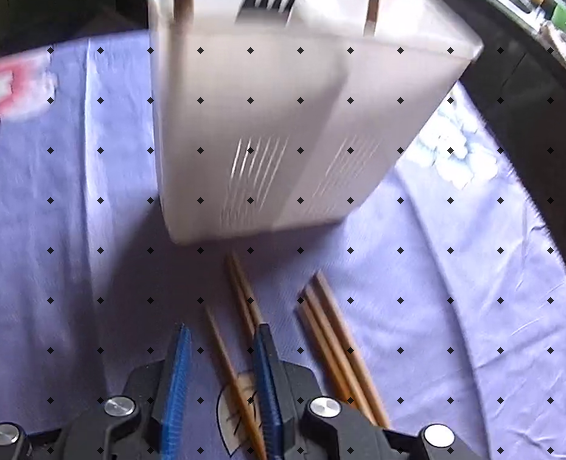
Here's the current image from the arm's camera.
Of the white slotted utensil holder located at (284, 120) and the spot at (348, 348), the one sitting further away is the spot at (348, 348).
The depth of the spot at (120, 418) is seven centimetres.
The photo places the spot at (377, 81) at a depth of fourteen centimetres.
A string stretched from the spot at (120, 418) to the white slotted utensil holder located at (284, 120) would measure thirteen centimetres.
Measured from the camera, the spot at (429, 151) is thirty-five centimetres away.
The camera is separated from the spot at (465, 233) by thirty-one centimetres.
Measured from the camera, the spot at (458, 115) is forty centimetres away.
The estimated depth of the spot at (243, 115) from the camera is fourteen centimetres.
